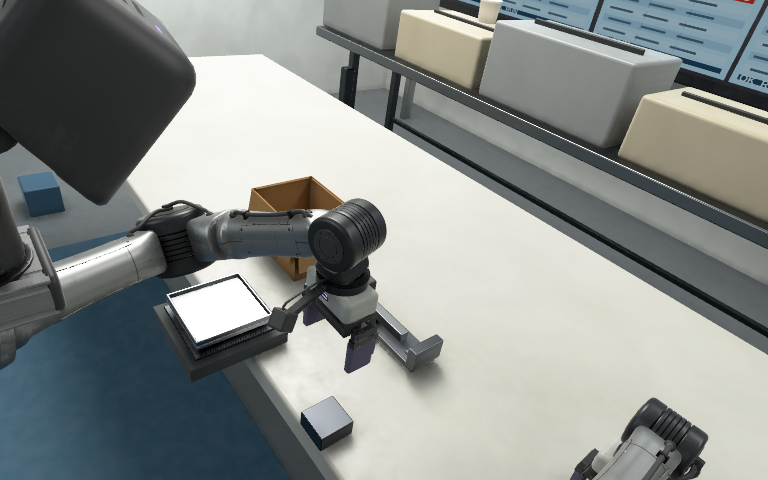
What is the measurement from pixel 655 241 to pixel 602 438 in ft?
8.80

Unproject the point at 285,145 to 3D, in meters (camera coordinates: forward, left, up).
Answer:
(1.646, 0.327, 0.314)

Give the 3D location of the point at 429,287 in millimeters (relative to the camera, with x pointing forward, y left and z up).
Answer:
(1123, -103, -107)

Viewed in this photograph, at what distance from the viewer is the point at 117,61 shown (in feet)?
0.65

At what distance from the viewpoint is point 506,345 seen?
1.00m

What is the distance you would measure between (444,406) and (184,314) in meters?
0.48

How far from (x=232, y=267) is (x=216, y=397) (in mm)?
848

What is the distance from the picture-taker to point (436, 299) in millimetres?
1091

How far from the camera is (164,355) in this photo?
1847 mm

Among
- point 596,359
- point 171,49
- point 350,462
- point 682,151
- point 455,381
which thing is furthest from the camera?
point 682,151

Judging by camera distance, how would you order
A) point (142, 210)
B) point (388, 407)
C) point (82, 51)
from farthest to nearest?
1. point (142, 210)
2. point (388, 407)
3. point (82, 51)

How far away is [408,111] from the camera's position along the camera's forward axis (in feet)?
14.17

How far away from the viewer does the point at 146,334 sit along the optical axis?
1919mm

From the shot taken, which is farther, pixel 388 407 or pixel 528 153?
pixel 528 153

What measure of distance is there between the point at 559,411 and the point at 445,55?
1708 mm

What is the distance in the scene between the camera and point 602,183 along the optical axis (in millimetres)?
3502

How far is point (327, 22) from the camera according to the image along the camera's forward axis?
277.3cm

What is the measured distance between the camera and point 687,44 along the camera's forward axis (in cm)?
233.8

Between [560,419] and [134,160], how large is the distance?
2.761ft

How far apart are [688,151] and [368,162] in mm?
992

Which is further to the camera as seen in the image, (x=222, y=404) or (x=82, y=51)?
(x=222, y=404)

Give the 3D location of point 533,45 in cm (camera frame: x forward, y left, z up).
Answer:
(183.6, -55.3, 72.0)
